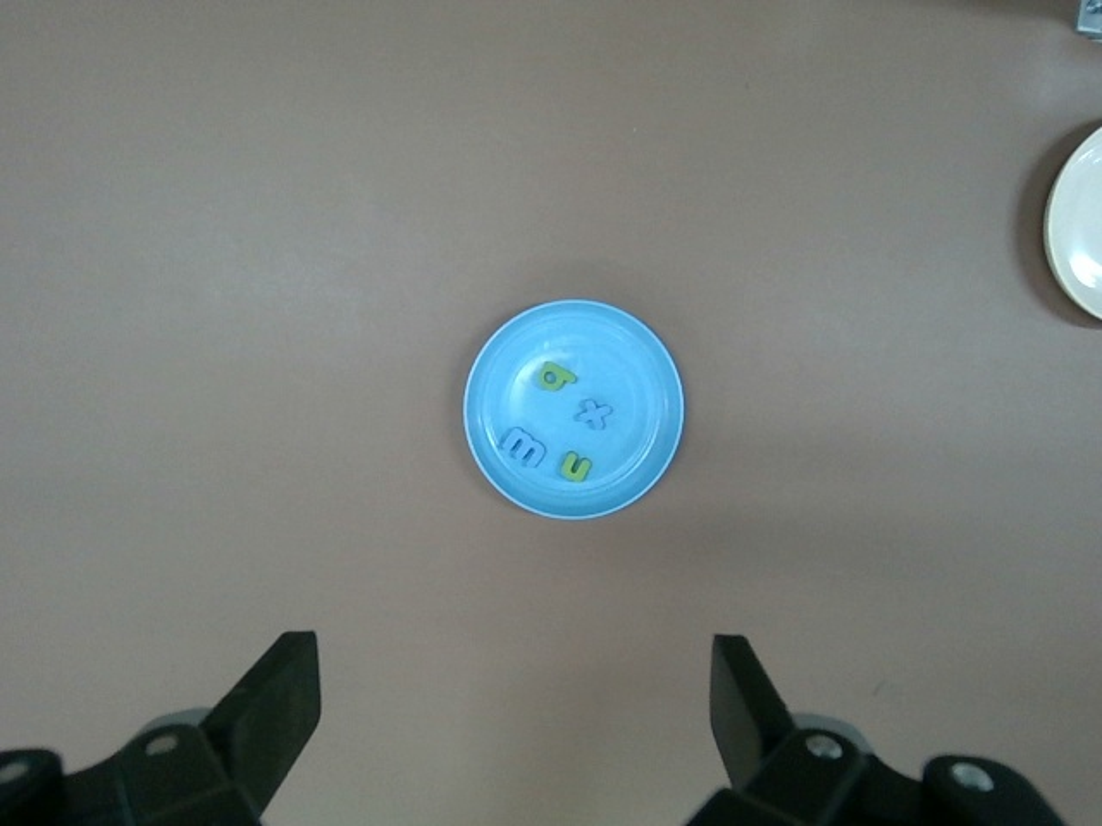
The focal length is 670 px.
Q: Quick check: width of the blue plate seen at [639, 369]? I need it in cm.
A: roughly 20.0 cm
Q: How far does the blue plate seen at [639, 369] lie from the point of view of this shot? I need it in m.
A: About 0.620 m from the camera.
